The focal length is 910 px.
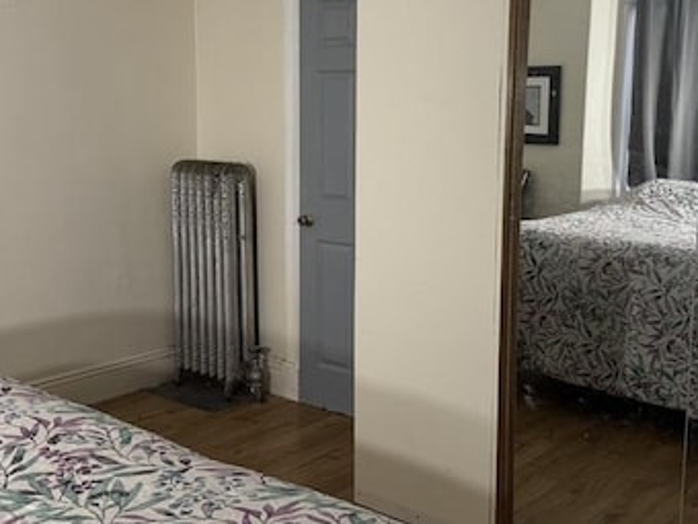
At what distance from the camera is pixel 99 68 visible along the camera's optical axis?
4.24 meters

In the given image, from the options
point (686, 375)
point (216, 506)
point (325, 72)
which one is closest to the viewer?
point (216, 506)

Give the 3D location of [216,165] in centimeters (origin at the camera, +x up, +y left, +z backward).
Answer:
(48, 65, -448)

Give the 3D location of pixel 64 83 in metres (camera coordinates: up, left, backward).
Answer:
(0.81, 1.29, -4.12)

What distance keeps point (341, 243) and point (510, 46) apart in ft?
5.71

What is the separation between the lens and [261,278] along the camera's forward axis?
4.64 metres

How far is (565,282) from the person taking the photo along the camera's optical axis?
2.87m

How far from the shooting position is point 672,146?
2.52 m

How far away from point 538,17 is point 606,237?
69cm

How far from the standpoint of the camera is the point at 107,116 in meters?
4.31

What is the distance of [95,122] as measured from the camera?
14.0 ft

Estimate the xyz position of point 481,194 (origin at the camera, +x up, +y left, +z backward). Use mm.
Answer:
(213, -414, -2841)

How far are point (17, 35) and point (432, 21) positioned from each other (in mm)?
2000

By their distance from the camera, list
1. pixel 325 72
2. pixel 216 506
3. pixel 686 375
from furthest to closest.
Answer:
1. pixel 325 72
2. pixel 686 375
3. pixel 216 506

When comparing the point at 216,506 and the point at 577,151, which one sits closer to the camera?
the point at 216,506

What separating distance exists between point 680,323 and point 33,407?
1.76 meters

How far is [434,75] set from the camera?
9.49ft

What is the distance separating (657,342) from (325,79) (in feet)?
6.88

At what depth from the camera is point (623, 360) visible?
2813mm

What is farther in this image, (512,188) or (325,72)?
(325,72)

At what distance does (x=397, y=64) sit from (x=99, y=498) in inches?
69.2

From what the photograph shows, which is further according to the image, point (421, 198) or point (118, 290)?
point (118, 290)

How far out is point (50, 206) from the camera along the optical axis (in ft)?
13.6
